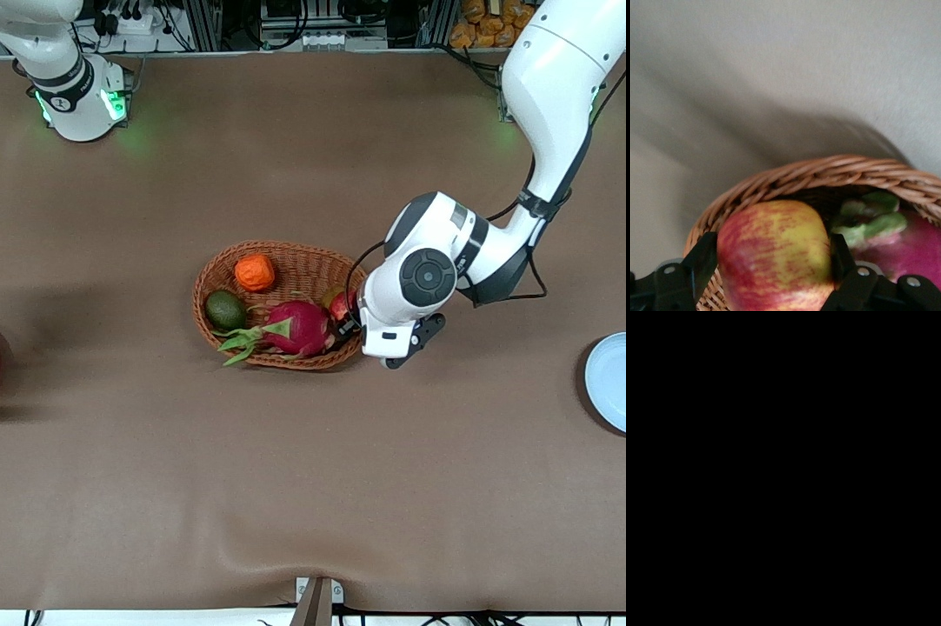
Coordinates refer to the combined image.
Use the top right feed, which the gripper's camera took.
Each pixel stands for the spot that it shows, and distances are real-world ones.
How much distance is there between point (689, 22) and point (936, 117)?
203 millimetres

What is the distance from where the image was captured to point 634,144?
22.1 centimetres

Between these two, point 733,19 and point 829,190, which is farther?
point 829,190

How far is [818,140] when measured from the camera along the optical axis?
214 mm

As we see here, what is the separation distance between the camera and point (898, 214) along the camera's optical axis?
159 mm

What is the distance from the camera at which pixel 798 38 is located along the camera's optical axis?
0.182 m

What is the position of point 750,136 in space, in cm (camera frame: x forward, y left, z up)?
(21.4, 3.0, 1.6)

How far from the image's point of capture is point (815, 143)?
216 mm

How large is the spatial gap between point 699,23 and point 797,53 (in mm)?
73

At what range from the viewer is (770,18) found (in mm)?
177

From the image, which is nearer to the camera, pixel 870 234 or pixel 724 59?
pixel 870 234

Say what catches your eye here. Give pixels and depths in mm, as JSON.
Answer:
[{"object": "apple", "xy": [773, 254], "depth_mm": 127}]

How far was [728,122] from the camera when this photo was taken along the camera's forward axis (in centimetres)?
21.0

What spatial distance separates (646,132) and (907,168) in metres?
0.206

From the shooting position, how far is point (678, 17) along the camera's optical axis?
0.585 ft

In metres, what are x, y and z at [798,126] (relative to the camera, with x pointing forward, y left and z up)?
(0.210, -0.011, 0.024)

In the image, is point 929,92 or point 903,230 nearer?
point 903,230

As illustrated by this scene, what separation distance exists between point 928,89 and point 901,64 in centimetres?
3.1
